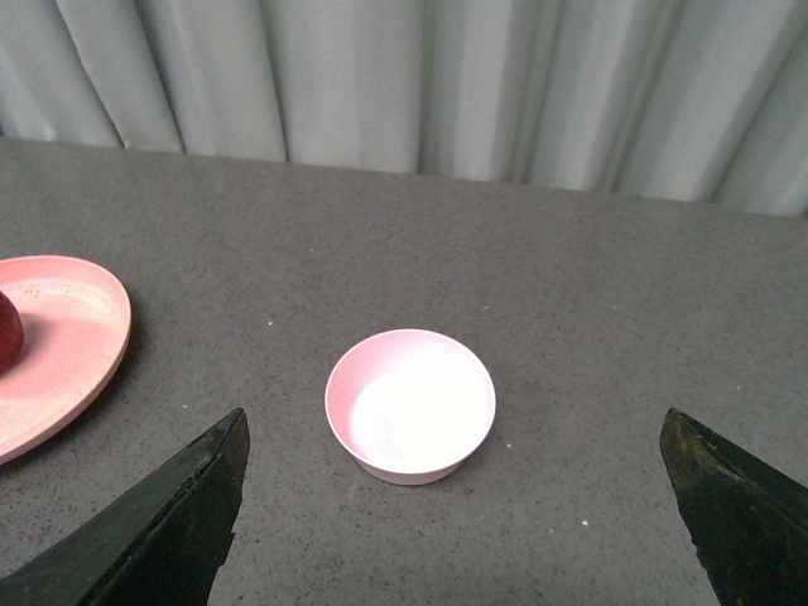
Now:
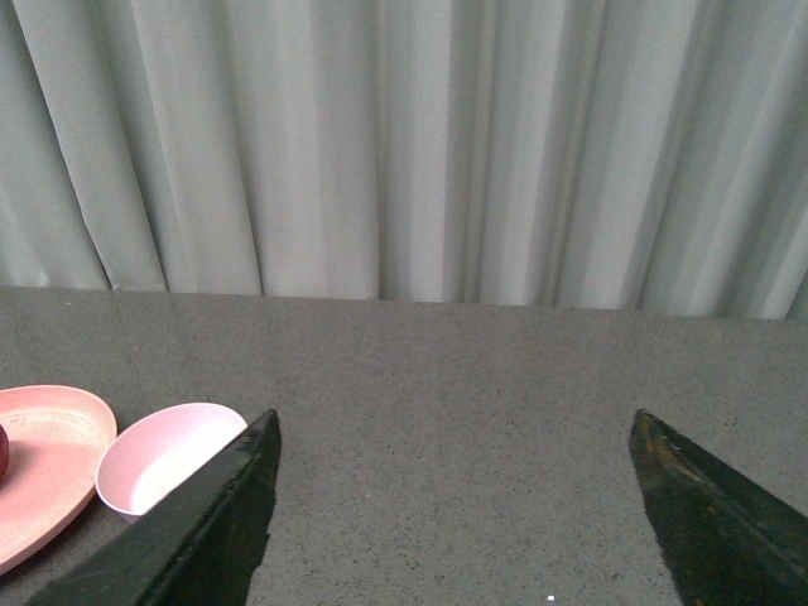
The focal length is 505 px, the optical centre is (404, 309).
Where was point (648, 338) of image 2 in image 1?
[722, 239]
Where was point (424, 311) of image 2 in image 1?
[467, 190]
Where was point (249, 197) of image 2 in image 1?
[271, 43]
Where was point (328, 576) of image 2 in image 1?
[351, 480]
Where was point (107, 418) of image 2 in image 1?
[121, 296]
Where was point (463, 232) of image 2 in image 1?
[522, 99]
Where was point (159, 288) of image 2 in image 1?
[174, 148]
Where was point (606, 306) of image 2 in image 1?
[678, 197]
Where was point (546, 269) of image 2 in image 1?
[613, 149]
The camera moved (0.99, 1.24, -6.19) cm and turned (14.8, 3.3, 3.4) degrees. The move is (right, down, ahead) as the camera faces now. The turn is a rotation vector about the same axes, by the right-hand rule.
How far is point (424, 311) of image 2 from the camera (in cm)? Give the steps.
Match in image 1: (467, 190)
Lens distortion: small
Without the rotation = (467, 190) rotated by (-14.8, -3.3, -3.4) degrees = (433, 320)
Parallax in x = 433 - 424 = 9 px, too small to triangulate
Estimated depth ≈ 72.1 cm
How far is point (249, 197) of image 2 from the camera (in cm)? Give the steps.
Match in image 1: (271, 43)
Lens distortion: small
Without the rotation = (271, 43) rotated by (-14.8, -3.3, -3.4) degrees = (242, 198)
Parallax in x = 242 - 249 = -7 px, too small to triangulate
Estimated depth ≈ 69.3 cm
